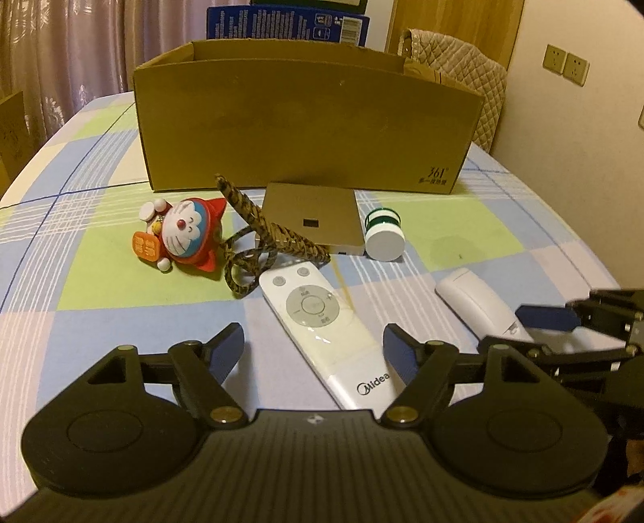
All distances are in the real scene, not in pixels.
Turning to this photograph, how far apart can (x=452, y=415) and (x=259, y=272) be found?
163 millimetres

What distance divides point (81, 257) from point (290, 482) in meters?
0.253

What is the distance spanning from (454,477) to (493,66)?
103.5 cm

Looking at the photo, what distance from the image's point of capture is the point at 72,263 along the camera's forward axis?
0.193 metres

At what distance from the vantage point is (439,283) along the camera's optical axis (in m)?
0.214

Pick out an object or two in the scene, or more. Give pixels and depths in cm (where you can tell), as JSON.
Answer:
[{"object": "white Midea remote", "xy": [322, 322], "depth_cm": 17.2}, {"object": "flat gold box", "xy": [314, 217], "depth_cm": 25.4}, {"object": "open cardboard box", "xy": [306, 121], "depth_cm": 24.6}, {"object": "white-capped green bottle", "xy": [384, 235], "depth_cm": 22.1}, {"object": "cord", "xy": [262, 229]}]

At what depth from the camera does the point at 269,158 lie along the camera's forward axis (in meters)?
0.269

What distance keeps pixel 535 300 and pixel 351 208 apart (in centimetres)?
19.7

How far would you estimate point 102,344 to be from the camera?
0.497ft

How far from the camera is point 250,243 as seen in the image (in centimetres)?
23.3

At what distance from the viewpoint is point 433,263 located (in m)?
0.242

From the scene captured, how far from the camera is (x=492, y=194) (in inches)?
13.98

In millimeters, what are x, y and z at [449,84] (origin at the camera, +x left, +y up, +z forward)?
(-161, 206, 292)

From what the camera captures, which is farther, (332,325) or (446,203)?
(446,203)

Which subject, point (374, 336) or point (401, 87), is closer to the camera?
point (374, 336)

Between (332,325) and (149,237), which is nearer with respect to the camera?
(332,325)

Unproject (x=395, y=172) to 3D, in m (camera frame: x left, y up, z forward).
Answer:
(-0.084, 0.087, 0.299)

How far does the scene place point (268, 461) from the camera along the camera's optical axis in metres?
0.047
